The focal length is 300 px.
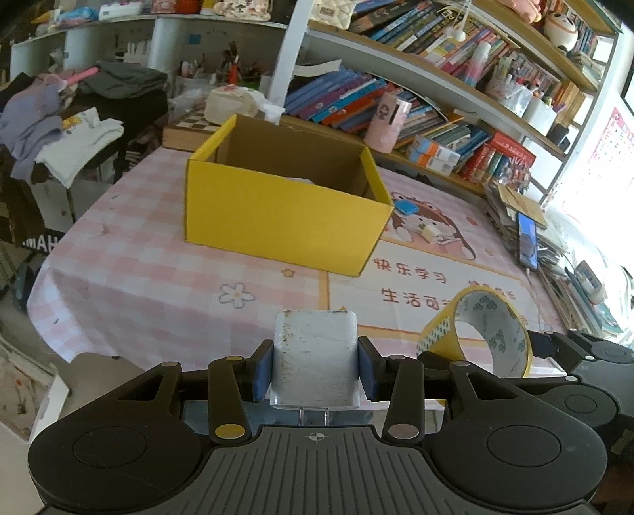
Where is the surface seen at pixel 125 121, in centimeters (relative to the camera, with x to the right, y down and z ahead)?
(-47.2, -37.5, 53.9)

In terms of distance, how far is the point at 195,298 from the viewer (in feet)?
0.998

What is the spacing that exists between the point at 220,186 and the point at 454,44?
791 millimetres

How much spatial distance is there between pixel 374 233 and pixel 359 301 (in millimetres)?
89

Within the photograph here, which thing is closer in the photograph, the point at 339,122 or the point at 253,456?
the point at 253,456

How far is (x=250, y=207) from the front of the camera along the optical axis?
325 millimetres

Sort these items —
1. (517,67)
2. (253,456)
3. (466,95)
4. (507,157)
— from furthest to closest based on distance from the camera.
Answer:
(507,157), (466,95), (517,67), (253,456)

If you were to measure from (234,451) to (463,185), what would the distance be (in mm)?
965

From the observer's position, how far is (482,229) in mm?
715

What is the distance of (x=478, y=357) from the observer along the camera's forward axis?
14.46 inches

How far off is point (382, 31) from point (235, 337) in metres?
0.817

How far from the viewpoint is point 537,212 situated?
70.1 centimetres

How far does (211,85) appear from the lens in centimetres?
70.2

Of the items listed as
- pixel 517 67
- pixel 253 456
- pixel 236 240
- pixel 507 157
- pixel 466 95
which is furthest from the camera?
pixel 507 157

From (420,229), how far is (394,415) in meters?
0.558

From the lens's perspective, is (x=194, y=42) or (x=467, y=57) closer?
(x=467, y=57)

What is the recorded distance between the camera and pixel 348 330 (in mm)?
135

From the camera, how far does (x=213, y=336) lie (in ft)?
1.030

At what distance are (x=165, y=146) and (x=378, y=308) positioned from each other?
52.7cm

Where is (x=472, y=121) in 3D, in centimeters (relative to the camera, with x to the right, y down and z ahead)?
(51.4, -51.0, 79.6)

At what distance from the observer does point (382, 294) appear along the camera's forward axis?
40.0cm

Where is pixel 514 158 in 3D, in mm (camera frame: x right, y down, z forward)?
(647, -383, 767)

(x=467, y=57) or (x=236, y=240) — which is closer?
(x=236, y=240)
